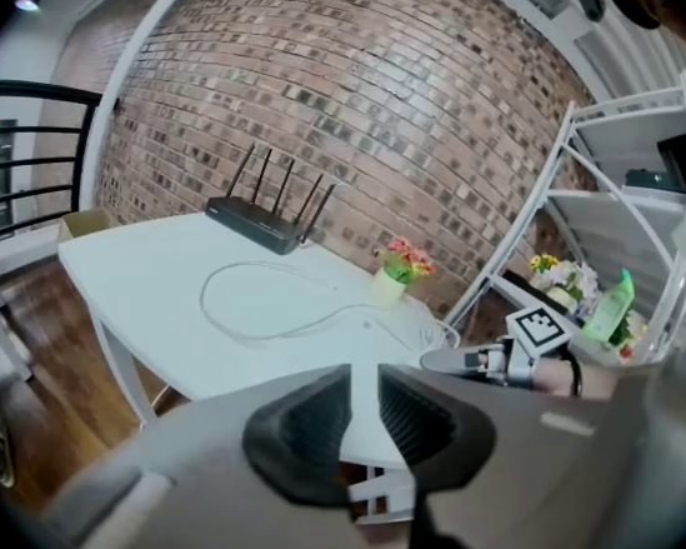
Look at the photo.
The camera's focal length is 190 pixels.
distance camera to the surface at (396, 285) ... 49.9 centimeters.
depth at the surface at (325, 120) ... 52.8 centimeters.
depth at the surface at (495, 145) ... 48.6 centimeters.
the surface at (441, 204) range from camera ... 59.0 centimeters.
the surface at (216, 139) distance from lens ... 56.1 centimeters.
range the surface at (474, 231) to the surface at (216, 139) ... 105.2 centimeters.
